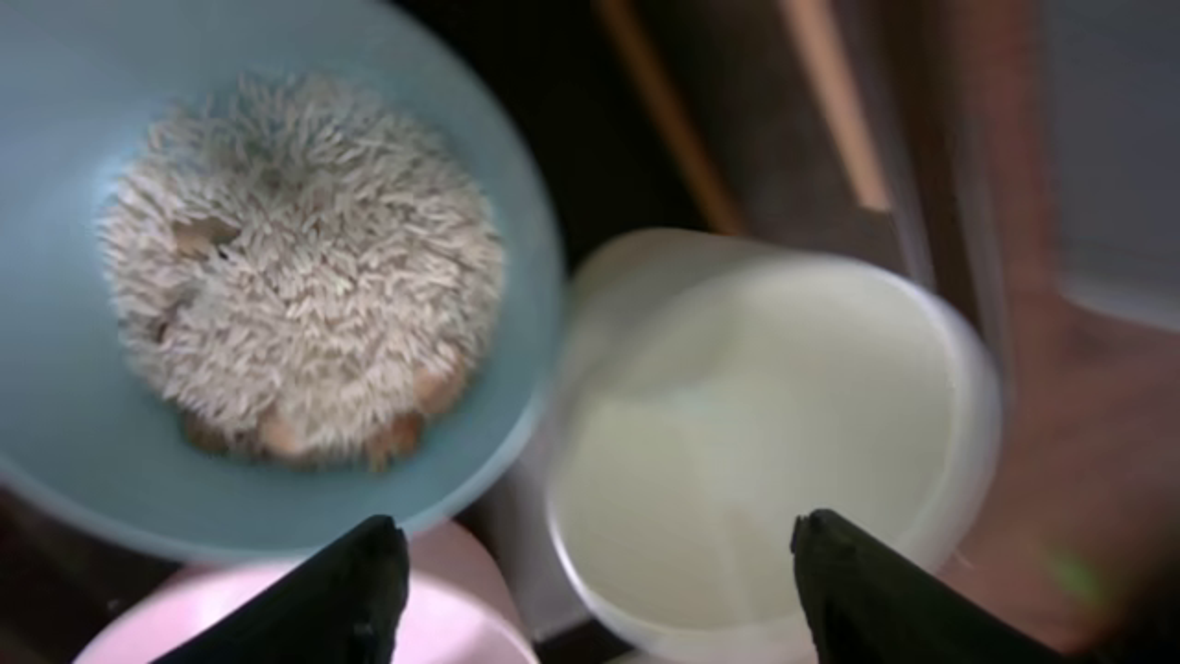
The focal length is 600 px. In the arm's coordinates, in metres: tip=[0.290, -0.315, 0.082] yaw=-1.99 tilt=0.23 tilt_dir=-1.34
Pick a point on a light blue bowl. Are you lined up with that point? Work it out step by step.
Light blue bowl: pixel (104, 58)
Where the gripper would land: (583, 525)
Gap right in the image: about -0.091 m
Gap up in the image: about 0.077 m
Image right, in the arm's axes = (cos(yaw), sin(yaw)) = (cos(-1.99), sin(-1.99)) = (-0.407, -0.913)
Image up, in the arm's axes = (-sin(yaw), cos(yaw)) = (0.913, -0.407)
Move = gap right * image right + gap up * image up = -0.091 * (-0.407, -0.913) + 0.077 * (0.913, -0.407) = (0.107, 0.052) m
Goal = tip + move = (0.290, -0.315) + (0.107, 0.052) = (0.397, -0.263) m
Length of the move = sqrt(0.107^2 + 0.052^2) = 0.119 m
Lined up (within 0.02 m)? 0.119 >= 0.02, so no
